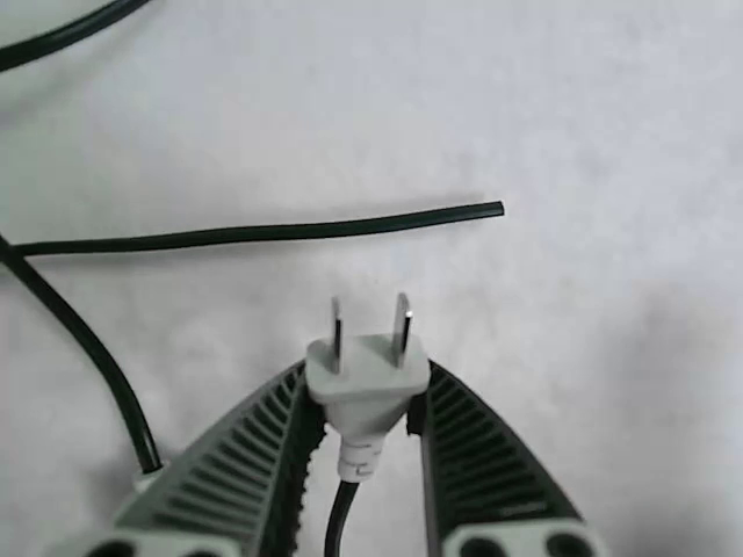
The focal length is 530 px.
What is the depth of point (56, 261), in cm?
16.4
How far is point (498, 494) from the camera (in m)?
0.087
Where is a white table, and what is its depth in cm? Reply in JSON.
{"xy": [604, 105], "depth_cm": 17.7}
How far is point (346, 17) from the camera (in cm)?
16.5
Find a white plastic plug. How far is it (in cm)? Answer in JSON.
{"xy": [361, 368], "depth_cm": 12.0}
